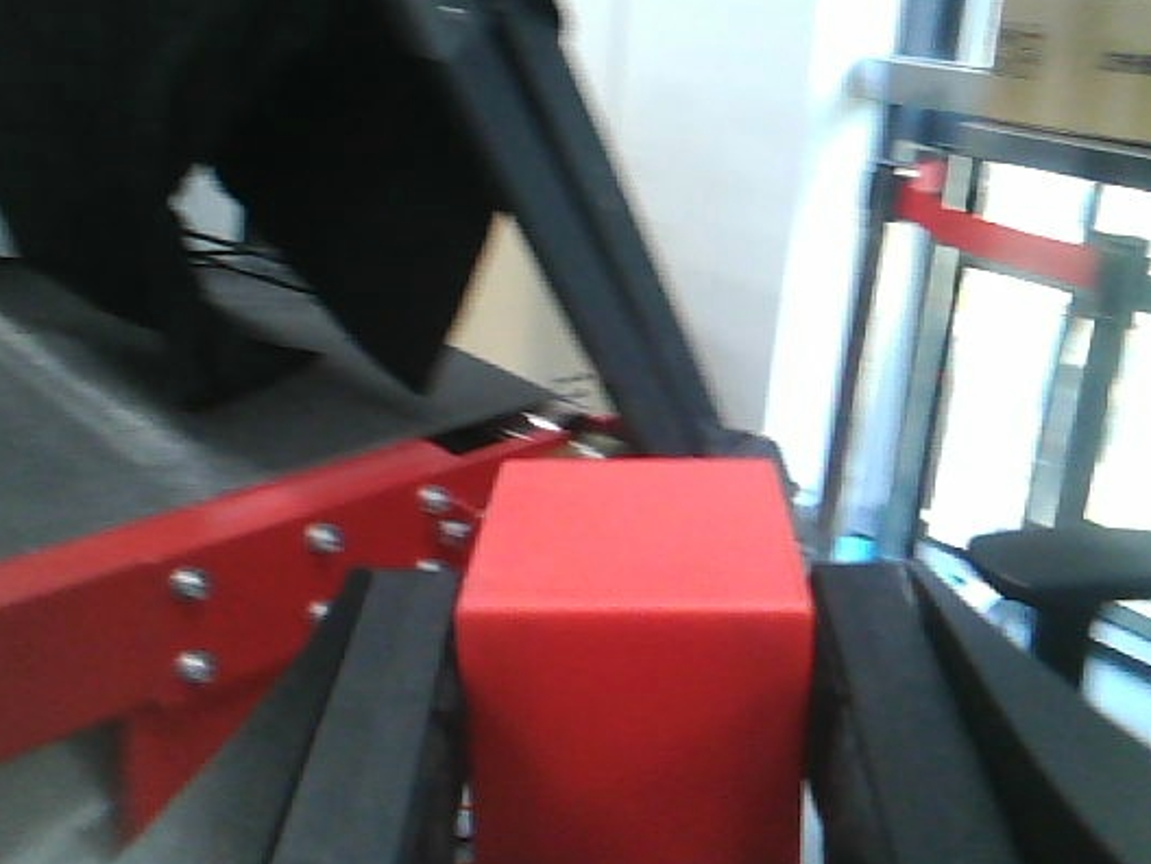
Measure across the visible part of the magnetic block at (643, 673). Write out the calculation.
Physical size ≈ 3.1 cm
Edges: (460, 672), (809, 675)
Size in the image = √((809 − 460)² + (675 − 672)²) = 349 px
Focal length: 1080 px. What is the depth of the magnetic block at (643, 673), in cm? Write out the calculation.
Depth = focal length × physical size ÷ size in the image = 1080 × 3.1 ÷ 349 = 9.6 cm
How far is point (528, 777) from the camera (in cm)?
9.8
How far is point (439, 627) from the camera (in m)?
0.10
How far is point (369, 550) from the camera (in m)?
0.65
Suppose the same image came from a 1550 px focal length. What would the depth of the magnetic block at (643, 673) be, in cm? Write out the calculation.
Depth = focal length × physical size ÷ size in the image = 1550 × 3.1 ÷ 349 = 13.8 cm
